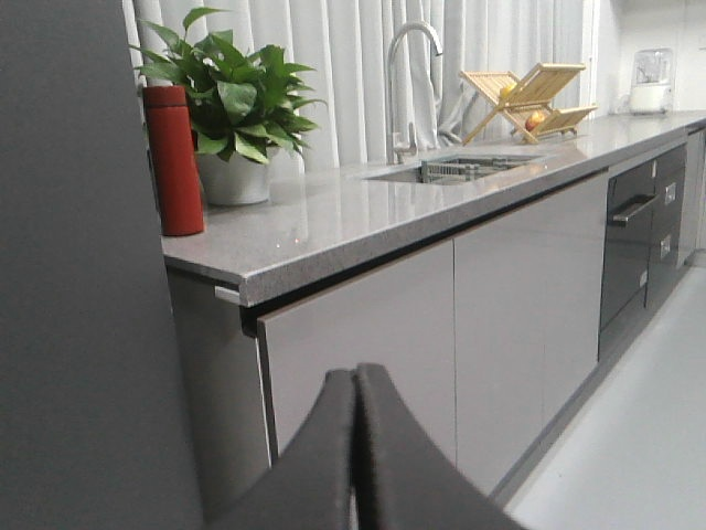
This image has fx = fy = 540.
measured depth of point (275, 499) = 68 mm
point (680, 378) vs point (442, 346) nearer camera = Point (442, 346)
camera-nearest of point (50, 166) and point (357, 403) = Point (357, 403)
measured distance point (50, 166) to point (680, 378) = 2174 mm
